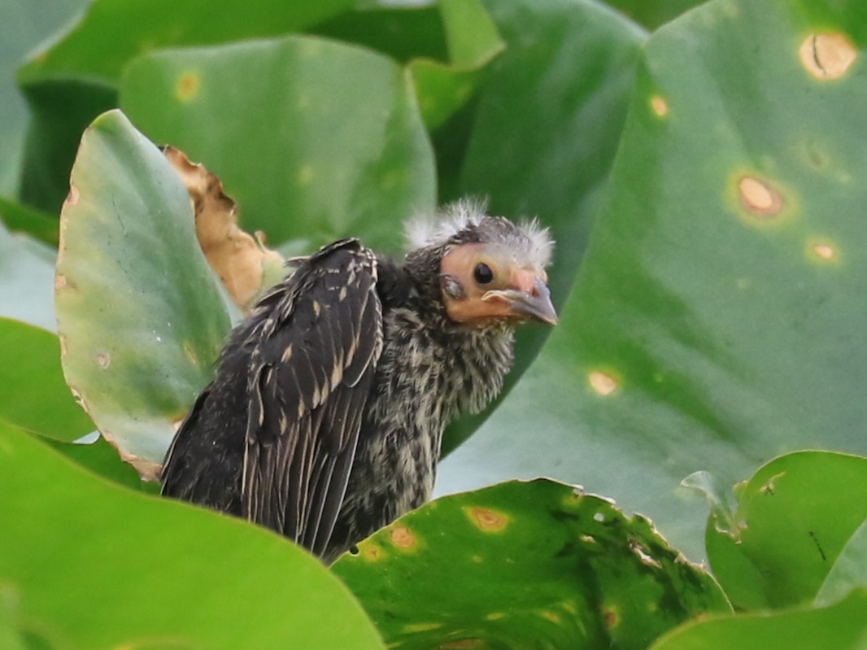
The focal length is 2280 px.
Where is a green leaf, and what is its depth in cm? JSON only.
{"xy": [134, 292], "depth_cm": 57.9}
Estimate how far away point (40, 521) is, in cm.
44.5
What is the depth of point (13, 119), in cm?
84.3
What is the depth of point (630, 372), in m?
0.578
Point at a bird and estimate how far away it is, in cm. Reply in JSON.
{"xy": [359, 377], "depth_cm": 62.2}
